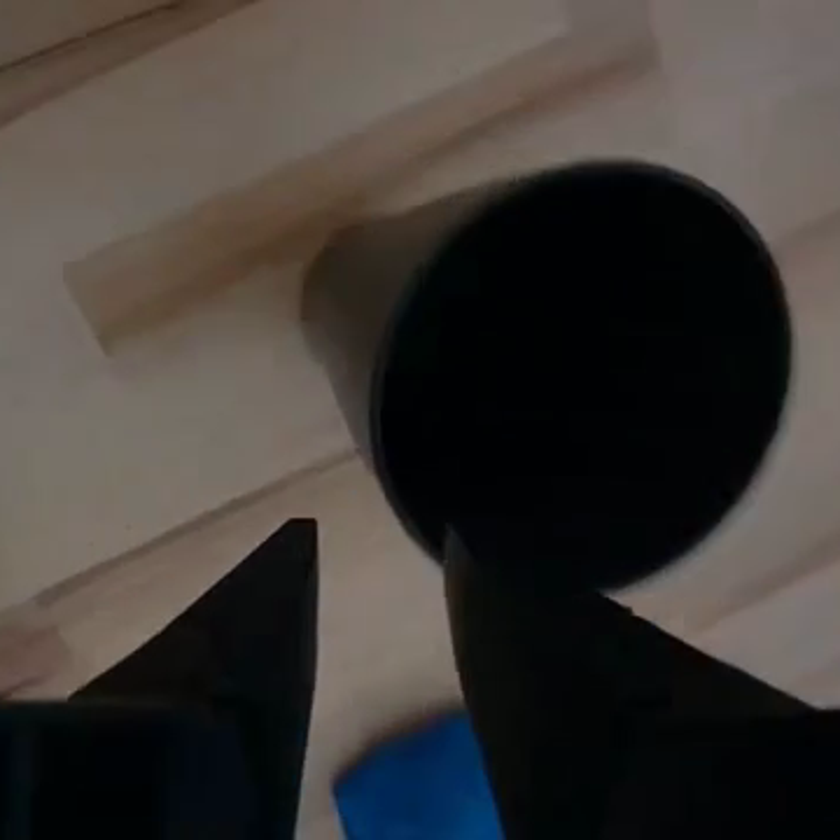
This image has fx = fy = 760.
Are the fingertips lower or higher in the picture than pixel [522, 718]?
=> Higher
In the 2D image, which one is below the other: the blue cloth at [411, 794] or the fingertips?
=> The blue cloth at [411, 794]
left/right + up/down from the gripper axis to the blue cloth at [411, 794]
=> 2.5 centimetres to the right / 16.7 centimetres down
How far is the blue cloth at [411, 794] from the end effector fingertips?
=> Approx. 20.6 centimetres
